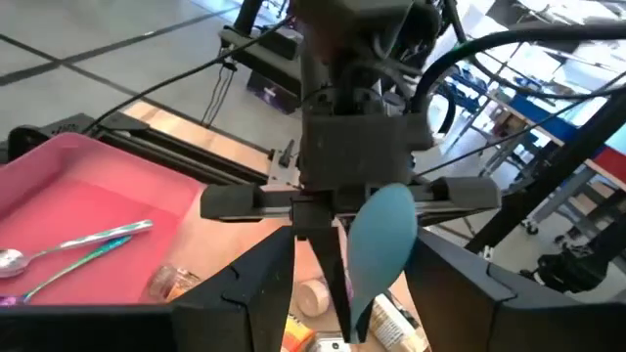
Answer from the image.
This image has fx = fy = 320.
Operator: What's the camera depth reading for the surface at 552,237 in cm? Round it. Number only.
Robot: 376
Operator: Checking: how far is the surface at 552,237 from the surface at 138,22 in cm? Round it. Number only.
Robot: 528
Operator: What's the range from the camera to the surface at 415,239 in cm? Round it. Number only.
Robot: 9
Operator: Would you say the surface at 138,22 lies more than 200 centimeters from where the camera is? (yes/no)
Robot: yes
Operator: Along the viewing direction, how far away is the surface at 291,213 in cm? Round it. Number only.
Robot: 19
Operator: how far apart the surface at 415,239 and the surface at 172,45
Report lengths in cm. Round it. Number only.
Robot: 375
